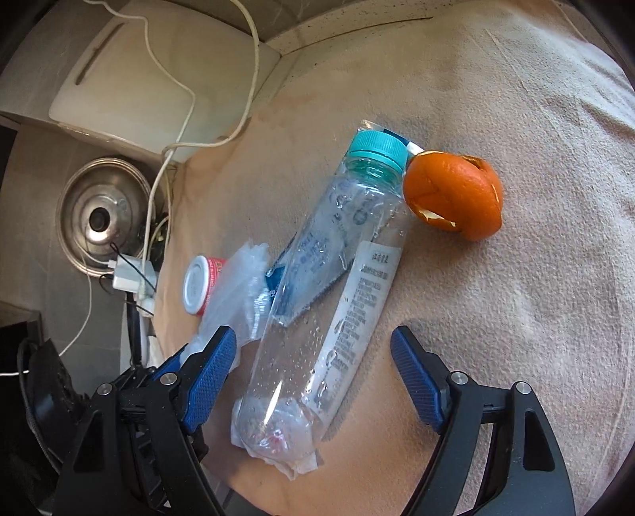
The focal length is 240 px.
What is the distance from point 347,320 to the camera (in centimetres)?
13.9

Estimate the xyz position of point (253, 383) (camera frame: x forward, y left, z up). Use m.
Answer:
(0.186, 0.052, -0.102)

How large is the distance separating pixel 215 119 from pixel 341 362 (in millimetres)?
379

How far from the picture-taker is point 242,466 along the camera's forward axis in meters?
0.173

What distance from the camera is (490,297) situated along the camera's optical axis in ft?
0.283

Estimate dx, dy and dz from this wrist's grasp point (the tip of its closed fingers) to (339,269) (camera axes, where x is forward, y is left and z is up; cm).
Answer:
(2.2, -1.5, 3.3)

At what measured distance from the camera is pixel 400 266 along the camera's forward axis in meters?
0.124

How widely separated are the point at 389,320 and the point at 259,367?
119 millimetres

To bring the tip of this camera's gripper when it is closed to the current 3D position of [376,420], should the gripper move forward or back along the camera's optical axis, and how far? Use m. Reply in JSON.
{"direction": "back", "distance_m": 0.022}

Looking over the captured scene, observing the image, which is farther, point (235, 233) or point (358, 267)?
point (235, 233)

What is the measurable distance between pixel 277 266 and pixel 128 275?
33.4 cm

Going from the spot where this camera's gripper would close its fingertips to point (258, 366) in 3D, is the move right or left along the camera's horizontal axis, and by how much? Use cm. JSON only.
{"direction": "left", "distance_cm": 4.6}

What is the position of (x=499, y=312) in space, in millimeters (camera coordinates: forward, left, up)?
(82, -80, -21)

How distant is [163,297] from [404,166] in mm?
393

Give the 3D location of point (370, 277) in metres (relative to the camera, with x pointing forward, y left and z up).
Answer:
(0.136, -0.032, -0.008)

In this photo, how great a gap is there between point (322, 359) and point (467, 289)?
9.5 cm

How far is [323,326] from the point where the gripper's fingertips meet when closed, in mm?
23

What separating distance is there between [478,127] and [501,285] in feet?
0.294

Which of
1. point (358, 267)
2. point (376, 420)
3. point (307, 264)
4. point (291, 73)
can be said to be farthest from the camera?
point (291, 73)

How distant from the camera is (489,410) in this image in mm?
55

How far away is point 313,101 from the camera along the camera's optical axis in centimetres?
20.8

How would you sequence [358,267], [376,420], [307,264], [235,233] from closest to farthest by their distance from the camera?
[376,420] → [358,267] → [307,264] → [235,233]

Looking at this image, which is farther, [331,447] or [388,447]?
[331,447]

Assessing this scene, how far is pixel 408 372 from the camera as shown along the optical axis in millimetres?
89

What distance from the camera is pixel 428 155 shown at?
0.082m

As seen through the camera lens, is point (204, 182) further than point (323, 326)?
Yes

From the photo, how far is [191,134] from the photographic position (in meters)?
0.301
